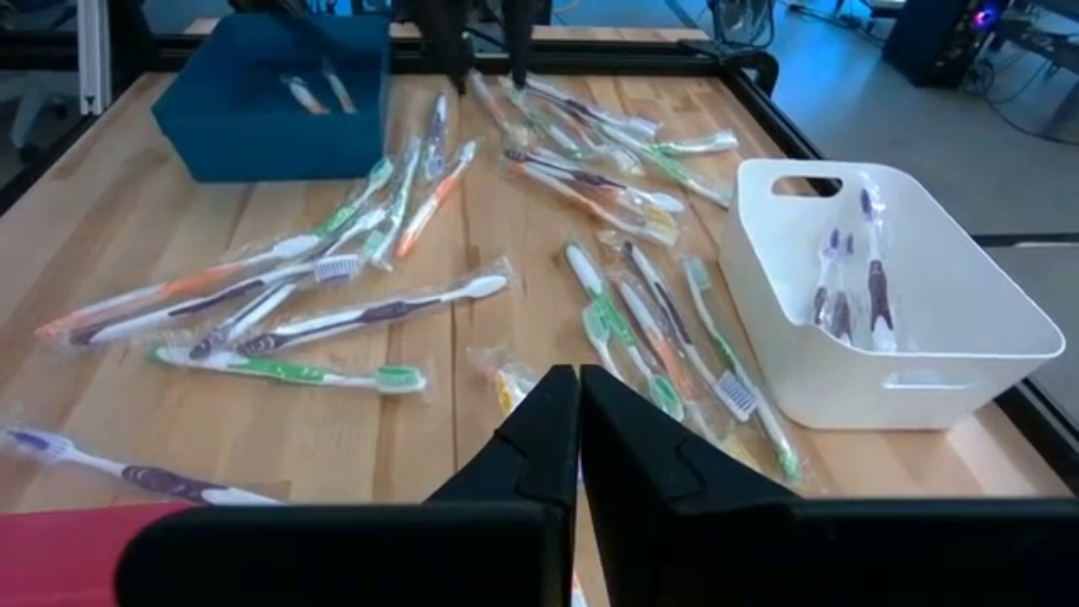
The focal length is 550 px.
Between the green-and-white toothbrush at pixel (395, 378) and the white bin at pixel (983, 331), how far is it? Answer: around 35.8 cm
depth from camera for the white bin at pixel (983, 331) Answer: around 32.7 cm
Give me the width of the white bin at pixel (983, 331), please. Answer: around 21.0 cm
